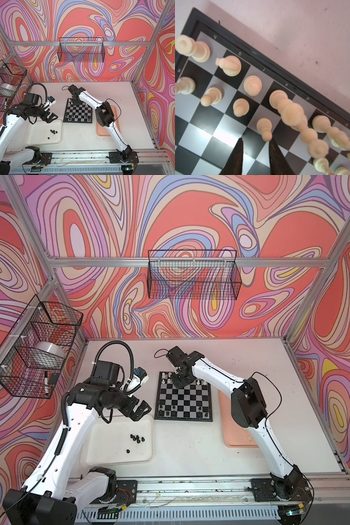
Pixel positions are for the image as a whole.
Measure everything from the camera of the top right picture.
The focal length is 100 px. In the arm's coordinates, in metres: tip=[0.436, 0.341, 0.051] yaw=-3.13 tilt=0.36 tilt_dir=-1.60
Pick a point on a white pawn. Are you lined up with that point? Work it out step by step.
White pawn: at (263, 127)
Spot straight below the gripper: (254, 134)
Error right in the picture ~ 0.009 m
Error up in the picture ~ 0.014 m
Picture right, in the arm's axes = (cos(yaw), sin(yaw)) = (cos(-3.13), sin(-3.13)) = (-1.000, -0.012)
Picture up, in the arm's axes = (-sin(yaw), cos(yaw)) = (0.012, -1.000)
Move = error right * picture right + error up * picture up = 0.009 * (-1.000, -0.012) + 0.014 * (0.012, -1.000) = (-0.009, -0.014) m
Target = tip + move = (0.436, 0.341) + (-0.009, -0.014) = (0.427, 0.327) m
Length of the move = sqrt((-0.009)**2 + (-0.014)**2) = 0.017 m
Lined up (within 0.02 m)? 0.017 < 0.02, so yes
